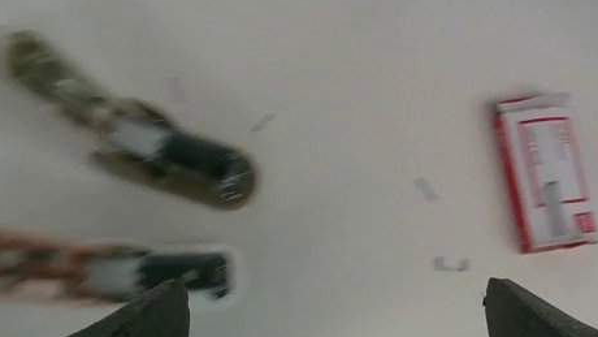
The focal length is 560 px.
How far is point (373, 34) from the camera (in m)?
0.276
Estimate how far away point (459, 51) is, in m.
0.283
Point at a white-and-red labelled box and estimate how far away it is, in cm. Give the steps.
Position in the image: (537, 141)
Endpoints: (507, 180), (582, 165)
Span in the image = sqrt((582 - 507)^2 + (180 - 165)^2) = 76 px
Actual span: about 3.6 cm
Depth = focal length * actual span / span in the image = 560 * 3.6 / 76 = 26.5 cm
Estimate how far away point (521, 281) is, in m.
0.261
